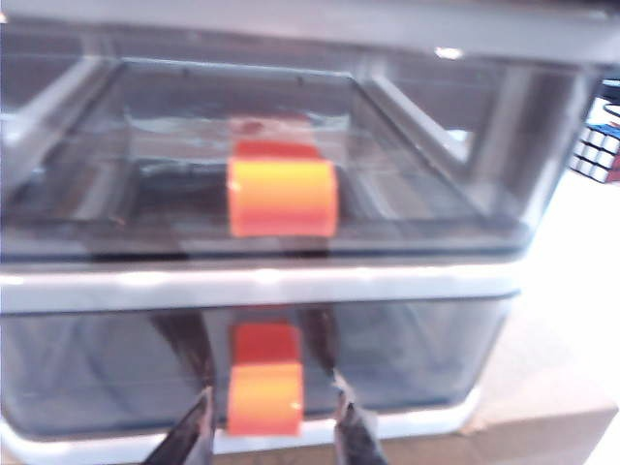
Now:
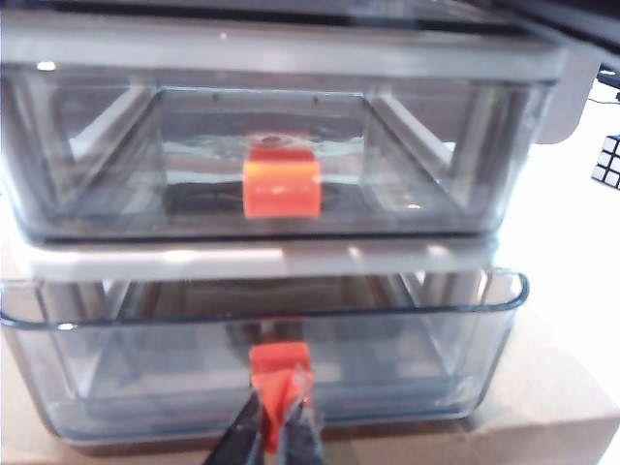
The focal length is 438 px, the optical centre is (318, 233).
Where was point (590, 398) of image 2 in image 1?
[586, 391]
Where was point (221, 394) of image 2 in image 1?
hidden
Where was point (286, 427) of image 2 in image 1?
on the gripper
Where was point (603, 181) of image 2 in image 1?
[580, 171]
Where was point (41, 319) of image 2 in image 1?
out of view
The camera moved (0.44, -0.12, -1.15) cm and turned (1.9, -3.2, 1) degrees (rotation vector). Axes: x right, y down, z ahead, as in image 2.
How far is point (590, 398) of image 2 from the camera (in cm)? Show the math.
Same point in image 1: (586, 391)
Lens distortion: small
Without the rotation = (586, 391) rotated by (-1.9, 3.2, -1) degrees = (628, 409)
Parallax in x = 628 - 590 = 38 px
Pixels from centre = 628 - 318 = 310 px
Depth = (focal length * move right - pixels from centre * move ahead) / parallax = (438 * 0.44 - 310 * (-1.15)) / 38 = (192.72 - (-356.5)) / 38 = 549.22 / 38 = 14.5 cm
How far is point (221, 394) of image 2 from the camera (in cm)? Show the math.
Same point in image 1: hidden, so can't triangulate
Estimated depth: about 12.5 cm
